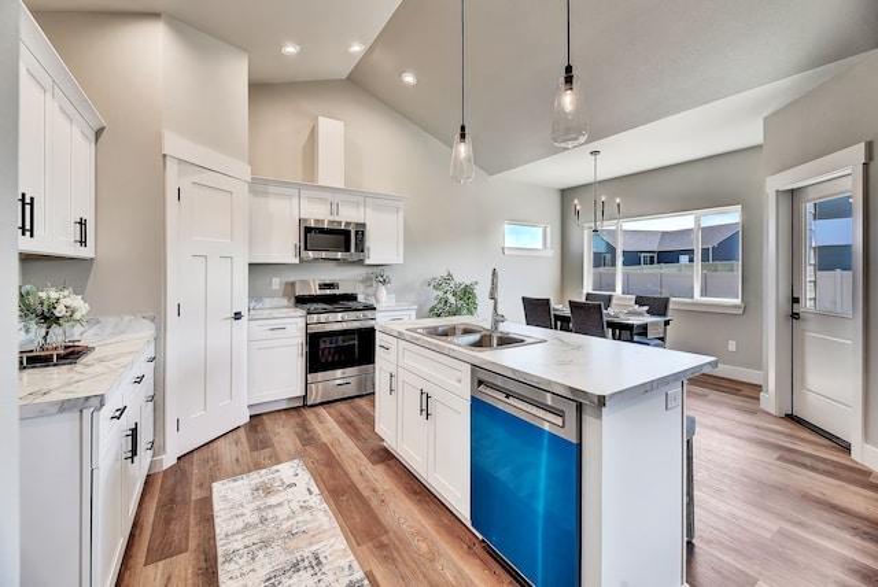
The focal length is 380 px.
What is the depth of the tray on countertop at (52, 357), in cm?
171.0
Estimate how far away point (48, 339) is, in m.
1.841
